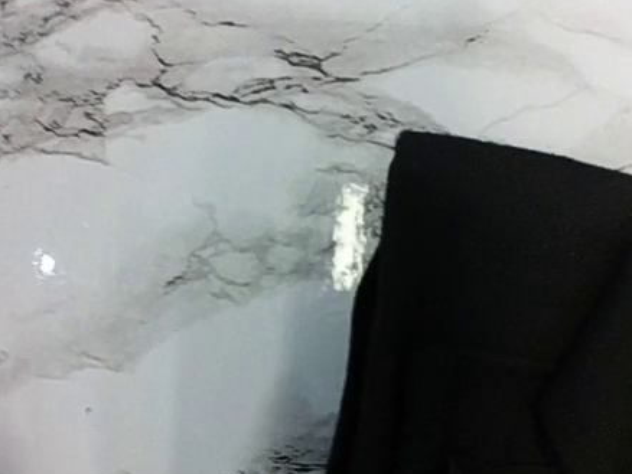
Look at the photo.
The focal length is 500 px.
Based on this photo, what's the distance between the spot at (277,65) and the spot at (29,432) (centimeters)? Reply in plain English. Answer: Around 12.7 cm, point to point.
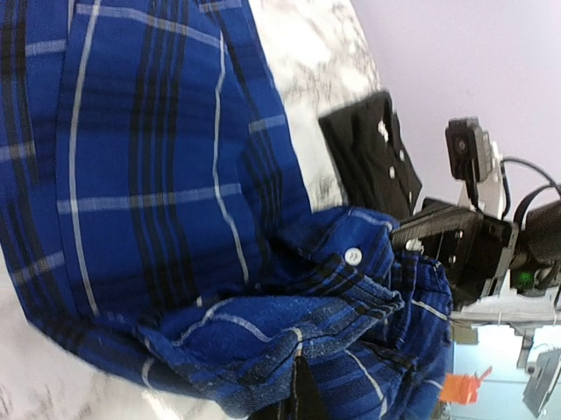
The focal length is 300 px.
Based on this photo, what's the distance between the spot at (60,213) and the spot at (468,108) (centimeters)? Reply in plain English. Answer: Around 66.8 cm, point to point.
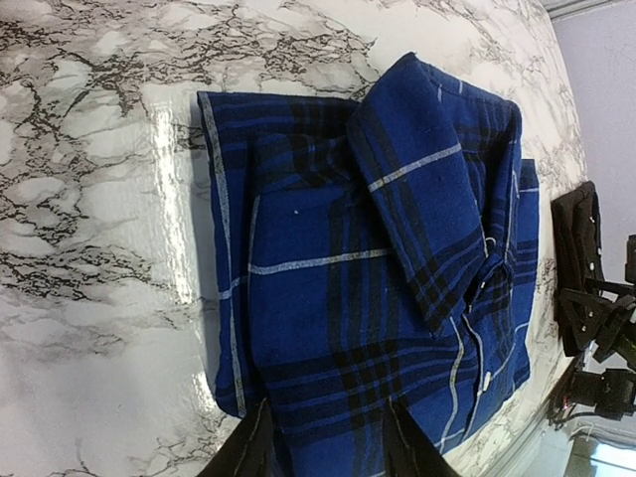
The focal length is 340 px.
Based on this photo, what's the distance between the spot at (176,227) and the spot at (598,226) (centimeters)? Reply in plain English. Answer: Around 62.3 cm, point to point.
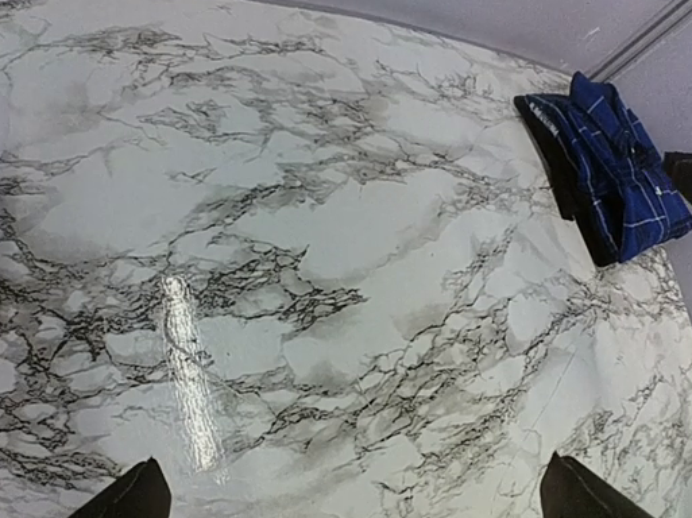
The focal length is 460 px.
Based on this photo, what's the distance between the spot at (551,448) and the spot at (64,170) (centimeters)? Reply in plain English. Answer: Around 45.2 cm, point to point.
